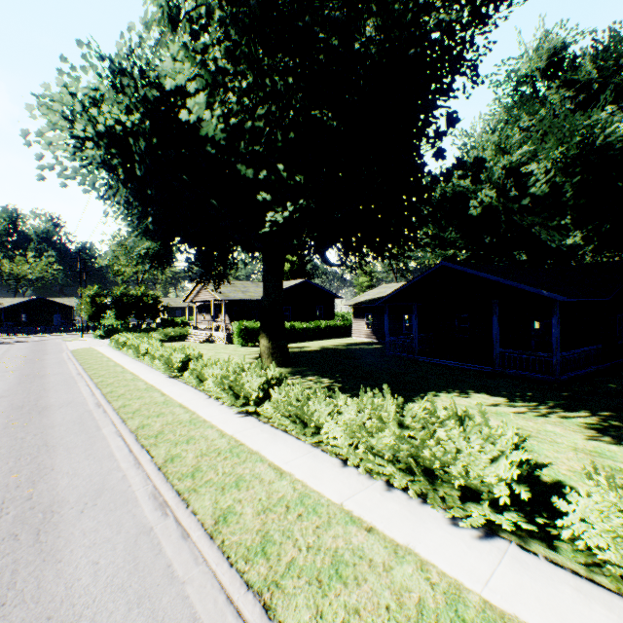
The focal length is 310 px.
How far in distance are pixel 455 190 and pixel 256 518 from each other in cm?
3097

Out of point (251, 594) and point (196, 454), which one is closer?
point (251, 594)

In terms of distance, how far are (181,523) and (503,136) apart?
3392cm

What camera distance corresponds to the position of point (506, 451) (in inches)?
193

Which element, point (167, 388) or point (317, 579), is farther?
point (167, 388)

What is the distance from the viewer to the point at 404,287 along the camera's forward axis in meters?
19.6

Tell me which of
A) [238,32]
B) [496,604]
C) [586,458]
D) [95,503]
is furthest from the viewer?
[238,32]

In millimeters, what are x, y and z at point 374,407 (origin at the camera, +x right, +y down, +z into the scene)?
(1350, 2061, 6695)

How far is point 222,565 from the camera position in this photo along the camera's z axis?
13.4 feet

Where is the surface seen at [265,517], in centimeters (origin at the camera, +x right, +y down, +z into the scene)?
(-74, 330, 500)

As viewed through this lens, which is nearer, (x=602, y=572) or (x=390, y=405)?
(x=602, y=572)

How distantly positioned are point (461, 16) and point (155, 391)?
58.3ft

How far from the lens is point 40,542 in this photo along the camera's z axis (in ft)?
15.5

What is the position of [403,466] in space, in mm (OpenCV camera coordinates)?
(1672, 2821, 5660)

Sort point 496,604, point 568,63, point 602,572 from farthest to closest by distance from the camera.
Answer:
1. point 568,63
2. point 602,572
3. point 496,604

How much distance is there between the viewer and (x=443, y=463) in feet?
17.1

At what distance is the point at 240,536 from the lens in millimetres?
4586

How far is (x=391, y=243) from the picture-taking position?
1747 centimetres

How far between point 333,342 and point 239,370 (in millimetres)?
19719

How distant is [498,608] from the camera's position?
134 inches

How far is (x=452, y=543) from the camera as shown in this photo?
14.3 feet

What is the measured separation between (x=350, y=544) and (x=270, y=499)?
1668 mm

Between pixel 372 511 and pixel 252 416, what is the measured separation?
17.9 ft
